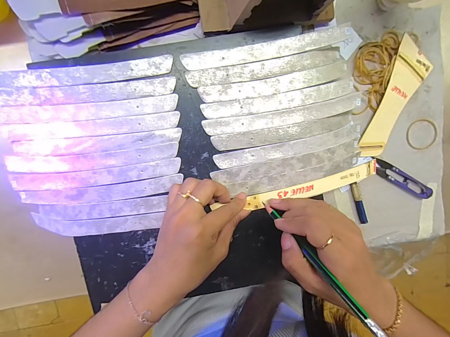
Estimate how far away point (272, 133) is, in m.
0.268
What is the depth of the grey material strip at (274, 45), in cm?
25.1
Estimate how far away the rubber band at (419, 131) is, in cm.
32.4
